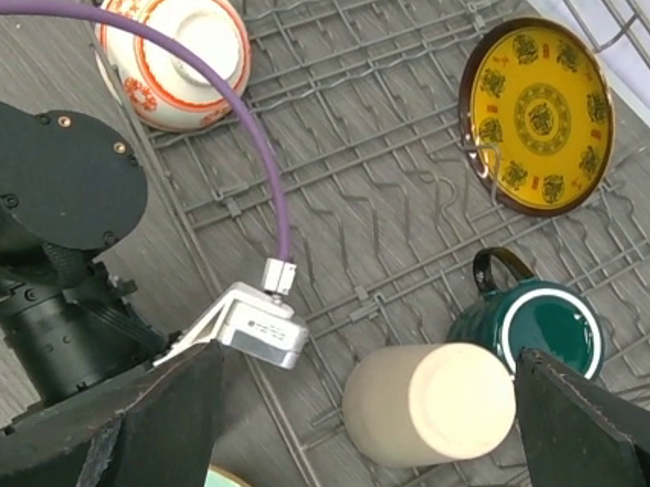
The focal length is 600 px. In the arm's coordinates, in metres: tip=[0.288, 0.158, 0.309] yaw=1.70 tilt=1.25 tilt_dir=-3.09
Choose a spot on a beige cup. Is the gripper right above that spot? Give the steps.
Beige cup: at (421, 403)
Going straight down, the gripper lands at: (279, 460)
Gap right in the image ~ 0.061 m
Gap up in the image ~ 0.017 m
Image right, in the arm's axes = (cos(yaw), sin(yaw)) = (cos(1.70), sin(1.70)) = (-0.129, 0.992)
Image up, in the arm's axes = (-sin(yaw), cos(yaw)) = (-0.992, -0.129)
Move = gap right * image right + gap up * image up = 0.061 * (-0.129, 0.992) + 0.017 * (-0.992, -0.129) = (-0.025, 0.058) m
New position = tip + move = (0.288, 0.158) + (-0.025, 0.058) = (0.263, 0.216) m
Distance to move = sqrt((-0.025)**2 + 0.058**2) = 0.063 m
Lined up (within 0.02 m)? 0.063 >= 0.02, so no
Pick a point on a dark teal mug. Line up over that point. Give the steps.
Dark teal mug: at (536, 315)
Going straight down, the gripper lands at: (279, 460)
Gap right in the image ~ 0.151 m
Gap up in the image ~ 0.085 m
Image right, in the arm's axes = (cos(yaw), sin(yaw)) = (cos(1.70), sin(1.70)) = (-0.129, 0.992)
Image up, in the arm's axes = (-sin(yaw), cos(yaw)) = (-0.992, -0.129)
Move = gap right * image right + gap up * image up = 0.151 * (-0.129, 0.992) + 0.085 * (-0.992, -0.129) = (-0.104, 0.139) m
New position = tip + move = (0.288, 0.158) + (-0.104, 0.139) = (0.184, 0.297) m
Distance to move = sqrt((-0.104)**2 + 0.139**2) = 0.174 m
Lined up already (within 0.02 m)? 0.174 >= 0.02, so no
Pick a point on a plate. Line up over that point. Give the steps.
Plate: at (536, 104)
Going straight down, the gripper lands at: (279, 460)
Gap right in the image ~ 0.173 m
Gap up in the image ~ 0.261 m
Image right, in the arm's axes = (cos(yaw), sin(yaw)) = (cos(1.70), sin(1.70)) = (-0.129, 0.992)
Image up, in the arm's axes = (-sin(yaw), cos(yaw)) = (-0.992, -0.129)
Move = gap right * image right + gap up * image up = 0.173 * (-0.129, 0.992) + 0.261 * (-0.992, -0.129) = (-0.281, 0.138) m
New position = tip + move = (0.288, 0.158) + (-0.281, 0.138) = (0.007, 0.296) m
Distance to move = sqrt((-0.281)**2 + 0.138**2) = 0.313 m
Lined up already (within 0.02 m)? 0.313 >= 0.02, so no
